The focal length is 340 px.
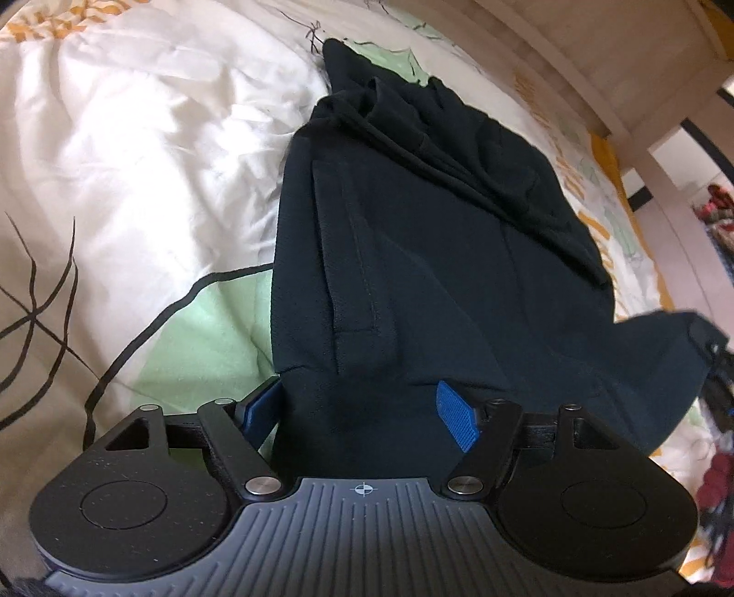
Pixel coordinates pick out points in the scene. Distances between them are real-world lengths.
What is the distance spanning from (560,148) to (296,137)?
0.820 m

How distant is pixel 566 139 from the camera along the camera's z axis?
32.31 inches

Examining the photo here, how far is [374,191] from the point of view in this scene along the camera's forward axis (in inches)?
8.79

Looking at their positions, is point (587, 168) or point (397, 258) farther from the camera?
point (587, 168)

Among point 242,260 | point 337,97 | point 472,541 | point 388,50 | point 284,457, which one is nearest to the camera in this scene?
point 472,541

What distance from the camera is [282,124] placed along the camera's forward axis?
0.215 metres

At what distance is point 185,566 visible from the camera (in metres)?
0.036

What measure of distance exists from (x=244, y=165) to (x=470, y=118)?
0.283 metres

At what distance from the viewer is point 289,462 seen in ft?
0.388

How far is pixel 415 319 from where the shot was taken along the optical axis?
7.11 inches

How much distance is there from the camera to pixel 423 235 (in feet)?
0.752

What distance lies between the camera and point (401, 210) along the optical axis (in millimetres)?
231

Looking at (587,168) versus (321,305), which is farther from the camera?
(587,168)

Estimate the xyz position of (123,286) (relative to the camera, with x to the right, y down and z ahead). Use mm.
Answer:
(-101, -9, 118)

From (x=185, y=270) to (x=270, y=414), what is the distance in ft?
0.231

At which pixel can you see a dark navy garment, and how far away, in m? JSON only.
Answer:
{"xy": [413, 256], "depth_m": 0.207}

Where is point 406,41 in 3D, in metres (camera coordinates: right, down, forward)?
(0.077, -0.476, 0.471)

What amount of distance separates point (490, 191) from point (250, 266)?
23.9 centimetres
